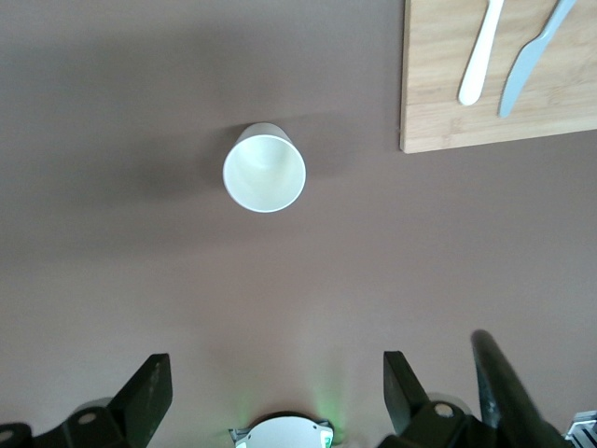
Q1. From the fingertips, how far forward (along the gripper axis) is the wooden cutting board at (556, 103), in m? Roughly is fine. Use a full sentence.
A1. The wooden cutting board at (556, 103) lies ahead of the gripper tips, along the gripper axis, by 0.25 m.

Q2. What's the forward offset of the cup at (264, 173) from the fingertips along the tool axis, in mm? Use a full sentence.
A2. The cup at (264, 173) lies ahead of the gripper tips, along the gripper axis, by 251 mm.

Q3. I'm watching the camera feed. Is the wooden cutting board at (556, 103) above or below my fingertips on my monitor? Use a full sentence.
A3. In the shot, the wooden cutting board at (556, 103) is above the fingertips.

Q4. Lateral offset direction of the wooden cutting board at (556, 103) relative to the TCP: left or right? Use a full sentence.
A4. From the hand's current position, the wooden cutting board at (556, 103) is to the right.

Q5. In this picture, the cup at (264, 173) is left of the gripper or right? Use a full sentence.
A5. Measured against the claw, the cup at (264, 173) lies left.

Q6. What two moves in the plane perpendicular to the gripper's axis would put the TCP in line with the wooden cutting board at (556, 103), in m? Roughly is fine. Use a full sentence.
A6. To center the wooden cutting board at (556, 103) on the tool axis, the gripper moves 0.30 m to the right and 0.17 m up.

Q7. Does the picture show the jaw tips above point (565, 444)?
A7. Yes.

